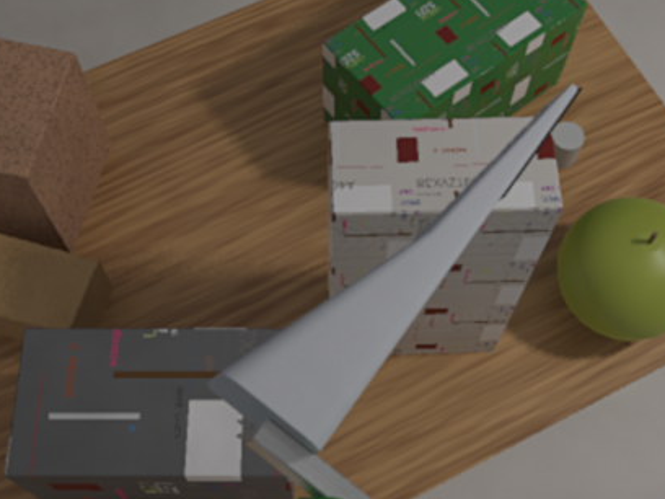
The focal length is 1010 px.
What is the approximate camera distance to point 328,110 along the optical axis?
57.2cm

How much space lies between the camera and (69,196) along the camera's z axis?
20.93 inches

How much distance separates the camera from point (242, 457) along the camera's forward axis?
0.441 m

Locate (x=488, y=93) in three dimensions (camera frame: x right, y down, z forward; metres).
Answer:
(0.083, -0.083, 0.538)

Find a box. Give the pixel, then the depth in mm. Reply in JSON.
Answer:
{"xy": [25, 142], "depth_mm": 477}

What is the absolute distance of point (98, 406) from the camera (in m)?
0.449

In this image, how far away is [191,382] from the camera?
454 mm

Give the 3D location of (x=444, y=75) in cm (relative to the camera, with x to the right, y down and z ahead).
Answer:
(5.7, -8.8, 51.0)

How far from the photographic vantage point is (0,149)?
476 mm

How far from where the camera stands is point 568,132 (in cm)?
56.1

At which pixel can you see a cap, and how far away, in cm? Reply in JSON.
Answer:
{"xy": [566, 144], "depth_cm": 55.8}

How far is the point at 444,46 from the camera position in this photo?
0.517 m
